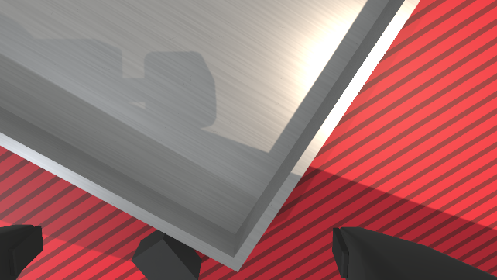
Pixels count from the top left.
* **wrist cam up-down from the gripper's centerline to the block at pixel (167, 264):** Down by 0.079 m.
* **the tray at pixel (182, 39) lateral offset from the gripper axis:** Left by 0.024 m.
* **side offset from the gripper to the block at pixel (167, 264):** Left by 0.036 m.
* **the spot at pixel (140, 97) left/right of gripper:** Left.
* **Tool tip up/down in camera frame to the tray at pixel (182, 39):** Up.
